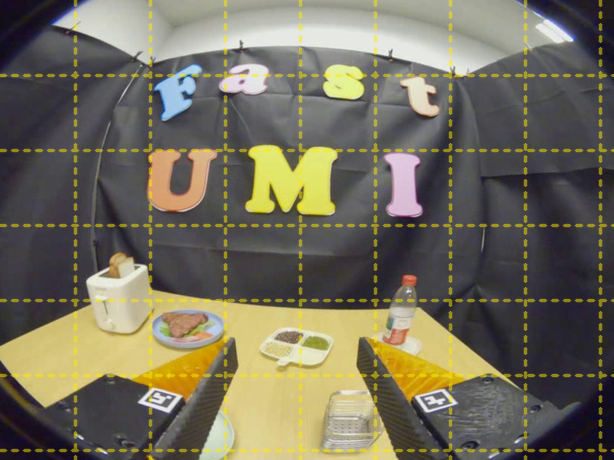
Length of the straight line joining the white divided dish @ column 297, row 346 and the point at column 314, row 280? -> roughly 45.4 cm
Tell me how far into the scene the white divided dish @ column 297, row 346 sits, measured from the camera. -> Roughly 51.8 cm.
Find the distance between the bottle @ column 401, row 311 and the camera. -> It's roughly 48.7 cm from the lens.
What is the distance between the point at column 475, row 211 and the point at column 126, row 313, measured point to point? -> Around 135.8 cm, point to point.
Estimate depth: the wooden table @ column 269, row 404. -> Estimated at 31.5 cm.
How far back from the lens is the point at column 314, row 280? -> About 96.0 cm.
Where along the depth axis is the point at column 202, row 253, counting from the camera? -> Close to 92.2 cm.
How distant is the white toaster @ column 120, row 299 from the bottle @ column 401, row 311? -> roughly 66.0 cm
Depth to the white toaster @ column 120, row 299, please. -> About 43.3 cm.
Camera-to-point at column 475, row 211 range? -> It's roughly 93.0 cm from the lens.
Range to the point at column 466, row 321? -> I'd estimate 91.4 cm.
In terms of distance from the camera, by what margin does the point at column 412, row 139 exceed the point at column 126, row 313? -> The point at column 412, row 139 is farther by 53.3 cm.
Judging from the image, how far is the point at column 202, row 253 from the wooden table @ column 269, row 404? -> Straight line: 74.5 cm.
